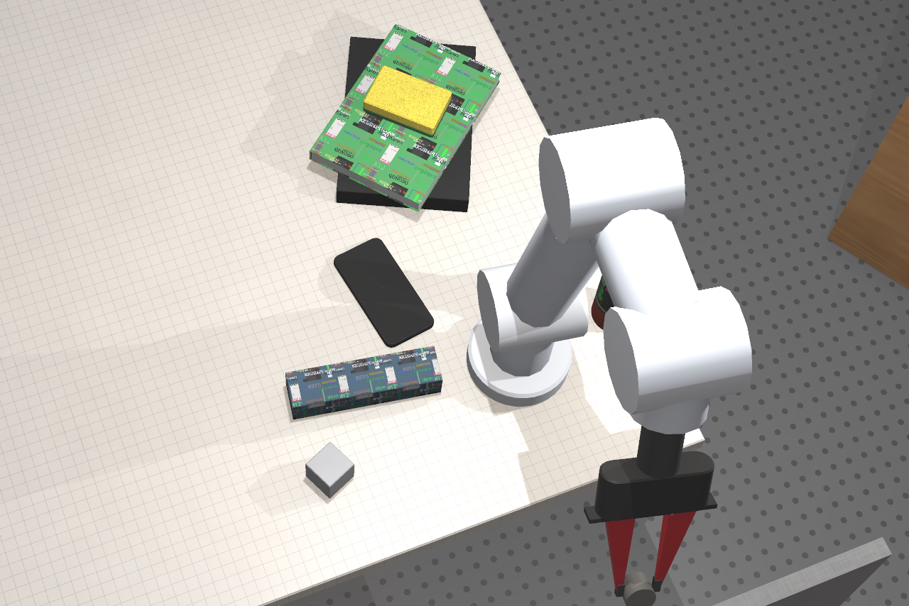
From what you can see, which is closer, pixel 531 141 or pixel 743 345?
pixel 743 345

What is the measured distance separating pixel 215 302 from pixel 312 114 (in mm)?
317

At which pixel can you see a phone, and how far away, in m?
(383, 292), 2.070 m

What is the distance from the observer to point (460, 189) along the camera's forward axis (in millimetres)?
2122

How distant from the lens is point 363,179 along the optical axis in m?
2.11

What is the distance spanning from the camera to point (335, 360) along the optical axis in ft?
6.66

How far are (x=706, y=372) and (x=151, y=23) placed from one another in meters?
1.13

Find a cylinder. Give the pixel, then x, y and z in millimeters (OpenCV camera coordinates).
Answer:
(638, 590), at (191, 298, 1648)

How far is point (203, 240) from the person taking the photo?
2.10m

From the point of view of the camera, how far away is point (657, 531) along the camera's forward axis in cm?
270.7

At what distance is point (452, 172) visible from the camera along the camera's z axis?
2.13 meters

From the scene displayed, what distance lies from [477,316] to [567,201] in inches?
25.70

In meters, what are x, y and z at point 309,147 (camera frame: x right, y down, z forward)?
(-0.198, -0.213, 2.173)

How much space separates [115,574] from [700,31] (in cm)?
181.2

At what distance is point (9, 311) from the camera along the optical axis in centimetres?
202.9

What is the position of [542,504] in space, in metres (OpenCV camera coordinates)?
(0.109, 0.251, 1.980)

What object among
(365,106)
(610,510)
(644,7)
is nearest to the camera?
(610,510)

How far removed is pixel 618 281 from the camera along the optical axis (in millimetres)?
1462

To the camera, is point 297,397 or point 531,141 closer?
point 297,397
